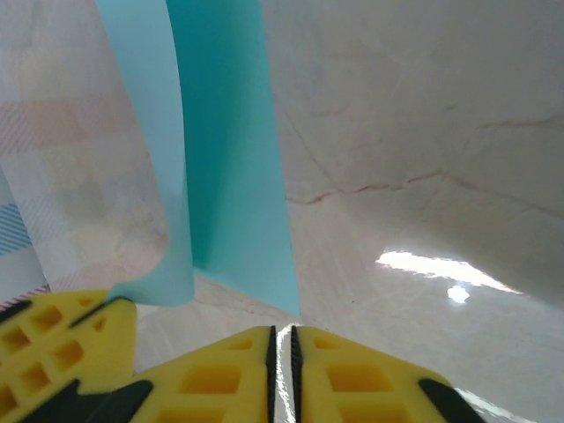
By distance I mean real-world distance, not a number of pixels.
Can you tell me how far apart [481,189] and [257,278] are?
0.112m

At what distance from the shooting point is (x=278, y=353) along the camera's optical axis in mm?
183

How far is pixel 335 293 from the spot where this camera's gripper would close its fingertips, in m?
0.052

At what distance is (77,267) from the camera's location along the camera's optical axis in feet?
1.430

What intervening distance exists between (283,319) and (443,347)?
3.05 inches

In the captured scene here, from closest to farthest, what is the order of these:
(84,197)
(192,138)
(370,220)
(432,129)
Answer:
(432,129) → (370,220) → (192,138) → (84,197)

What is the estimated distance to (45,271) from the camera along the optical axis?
2.033ft

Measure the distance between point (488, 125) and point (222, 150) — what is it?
10.8 cm

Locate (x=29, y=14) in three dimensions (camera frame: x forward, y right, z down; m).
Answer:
(0.266, -0.192, -0.154)

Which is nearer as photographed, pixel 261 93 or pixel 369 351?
pixel 369 351

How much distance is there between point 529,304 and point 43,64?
354 millimetres

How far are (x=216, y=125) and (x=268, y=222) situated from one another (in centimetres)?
5.0

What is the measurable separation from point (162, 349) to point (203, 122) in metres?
0.235

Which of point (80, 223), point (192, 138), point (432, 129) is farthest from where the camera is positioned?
point (80, 223)

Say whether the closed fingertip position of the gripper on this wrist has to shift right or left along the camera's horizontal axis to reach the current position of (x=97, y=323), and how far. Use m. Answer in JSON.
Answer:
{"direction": "left", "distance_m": 0.077}

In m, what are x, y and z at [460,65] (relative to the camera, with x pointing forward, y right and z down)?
(0.085, 0.045, -0.036)

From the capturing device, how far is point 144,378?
0.064 meters

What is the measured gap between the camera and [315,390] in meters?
0.060

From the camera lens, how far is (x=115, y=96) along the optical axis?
21.4cm

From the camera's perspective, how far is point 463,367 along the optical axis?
0.365 ft

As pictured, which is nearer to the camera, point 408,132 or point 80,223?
point 408,132

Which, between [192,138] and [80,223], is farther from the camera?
[80,223]

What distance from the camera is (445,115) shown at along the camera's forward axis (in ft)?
0.297

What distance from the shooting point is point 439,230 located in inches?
4.02

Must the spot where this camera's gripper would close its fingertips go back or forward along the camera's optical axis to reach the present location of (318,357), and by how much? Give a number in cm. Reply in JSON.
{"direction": "back", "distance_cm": 2.2}

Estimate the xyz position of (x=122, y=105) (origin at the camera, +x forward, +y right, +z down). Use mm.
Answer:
(212, -96, -66)

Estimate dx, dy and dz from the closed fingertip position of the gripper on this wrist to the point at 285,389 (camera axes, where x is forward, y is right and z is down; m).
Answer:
(0.098, 0.002, 0.063)
